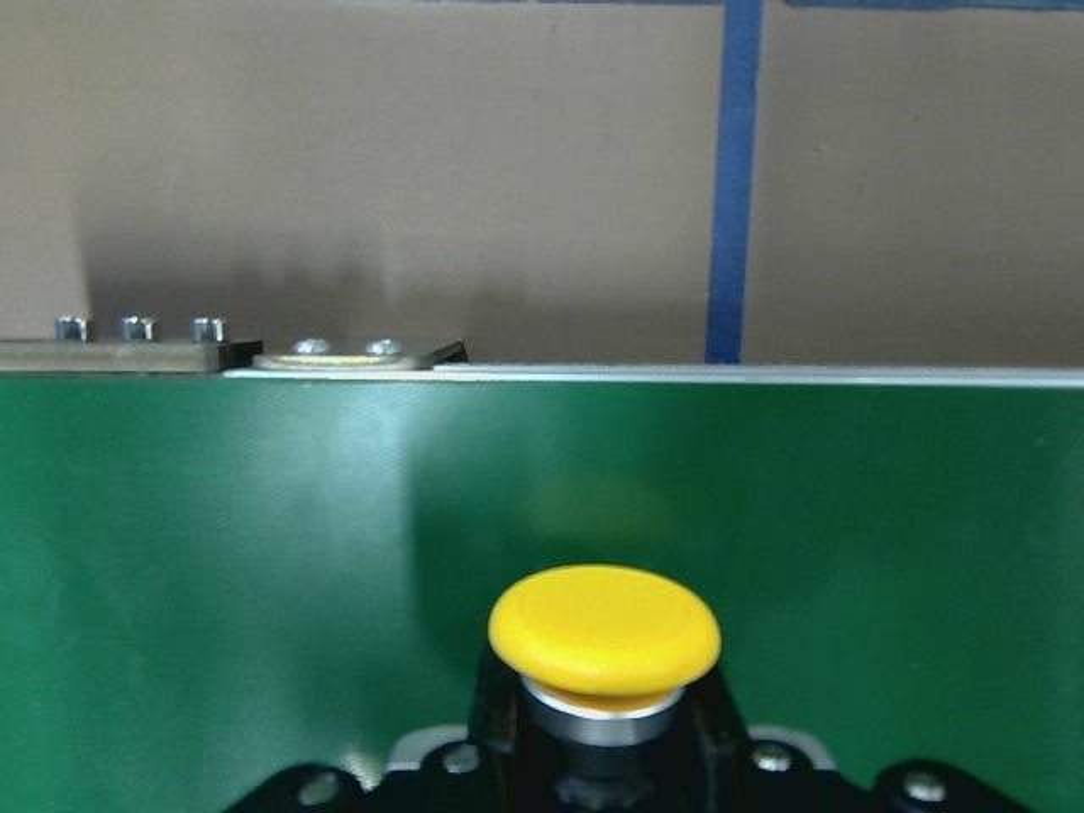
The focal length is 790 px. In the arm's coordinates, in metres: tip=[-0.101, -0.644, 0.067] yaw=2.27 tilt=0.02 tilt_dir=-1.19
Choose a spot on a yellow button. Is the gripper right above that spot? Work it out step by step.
Yellow button: pixel (603, 630)
Spot straight below the gripper: (606, 678)
Error right in the image ≈ -0.001 m
Error up in the image ≈ 0.025 m
Image right, in the arm's axes = (cos(yaw), sin(yaw)) = (cos(2.27), sin(2.27)) = (-0.644, 0.765)
Image up, in the arm's axes = (-sin(yaw), cos(yaw)) = (-0.765, -0.644)
Move = error right · image right + error up · image up = -0.001 · (-0.644, 0.765) + 0.025 · (-0.765, -0.644) = (-0.018, -0.017) m
Target = tip + move = (-0.101, -0.644) + (-0.018, -0.017) = (-0.119, -0.661) m
Length of the move = √((-0.018)² + (-0.017)²) = 0.025 m
Lined up (within 0.02 m)? 0.025 ≥ 0.02, so no
